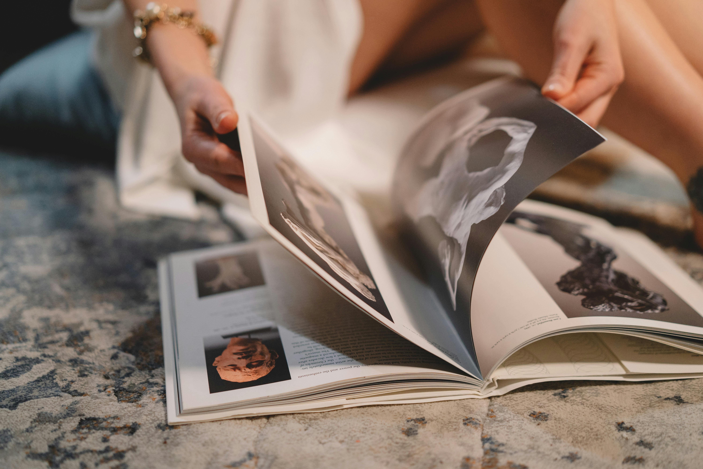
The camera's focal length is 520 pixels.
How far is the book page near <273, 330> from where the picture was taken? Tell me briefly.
The book page near <273, 330> sits about 36.3 centimeters away.

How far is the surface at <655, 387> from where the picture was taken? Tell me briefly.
The surface at <655, 387> sits about 34.5 centimeters away.

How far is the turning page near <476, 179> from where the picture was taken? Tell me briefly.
The turning page near <476, 179> sits about 36.5 centimeters away.

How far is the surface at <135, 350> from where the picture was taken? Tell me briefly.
The surface at <135, 350> sits about 36.8 centimeters away.

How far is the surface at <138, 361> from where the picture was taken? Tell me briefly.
The surface at <138, 361> sits about 35.9 centimeters away.

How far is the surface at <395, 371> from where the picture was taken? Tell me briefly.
The surface at <395, 371> sits about 31.8 centimeters away.

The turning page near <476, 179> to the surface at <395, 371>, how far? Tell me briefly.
It comes to 14.5 centimeters.

